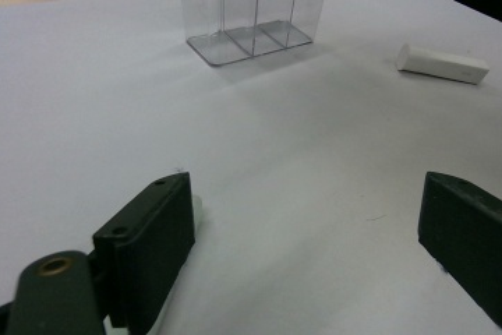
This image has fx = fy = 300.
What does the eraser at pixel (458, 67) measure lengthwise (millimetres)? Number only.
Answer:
94
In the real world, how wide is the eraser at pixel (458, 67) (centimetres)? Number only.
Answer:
2.3
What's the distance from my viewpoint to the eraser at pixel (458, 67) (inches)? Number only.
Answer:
12.2
